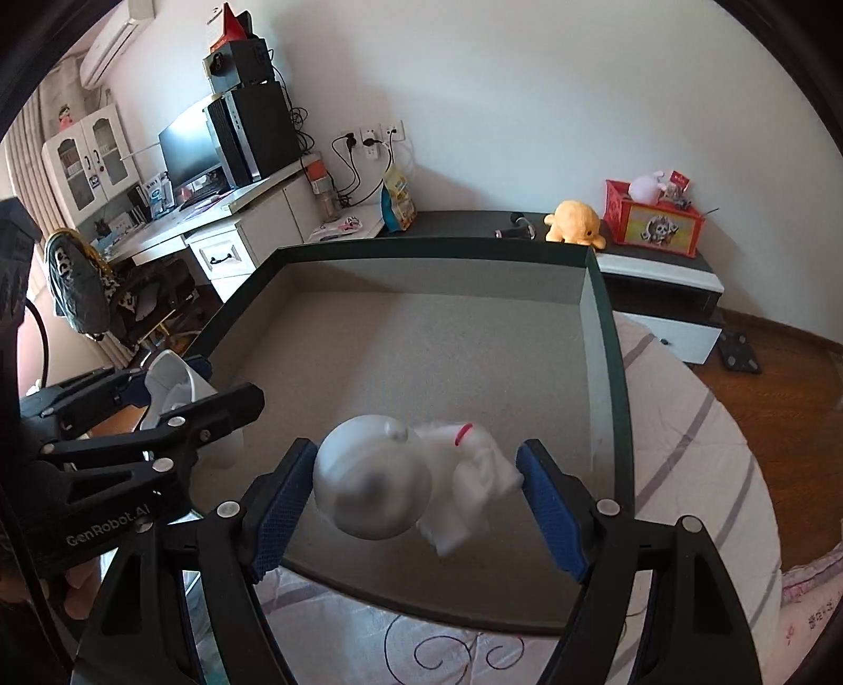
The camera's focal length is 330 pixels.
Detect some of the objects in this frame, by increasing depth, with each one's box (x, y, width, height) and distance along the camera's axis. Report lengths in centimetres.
- red toy box: [603, 180, 102, 77], 74.4 cm
- black computer tower: [205, 81, 96, 107], 78.1 cm
- orange plush toy: [544, 200, 62, 49], 79.4 cm
- computer monitor: [159, 96, 62, 94], 98.0 cm
- yellow snack bag: [381, 163, 36, 69], 105.0 cm

